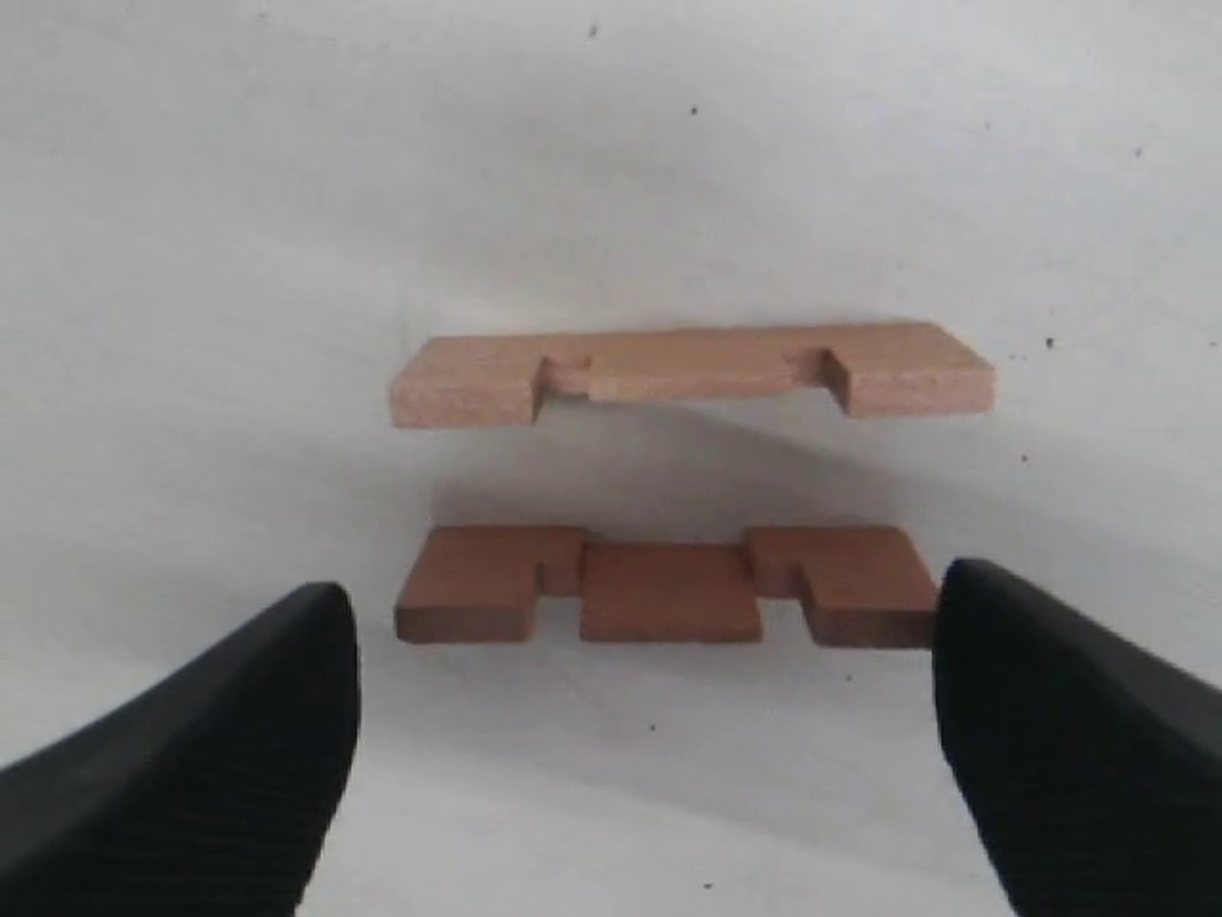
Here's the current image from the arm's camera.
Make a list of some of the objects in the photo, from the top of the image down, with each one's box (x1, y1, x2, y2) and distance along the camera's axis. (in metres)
brown notched block: [391, 323, 995, 428]; 0.118 m
brown notched block: [395, 527, 586, 644]; 0.133 m
brown notched block: [745, 527, 938, 648]; 0.132 m
brown notched block: [580, 544, 762, 642]; 0.138 m

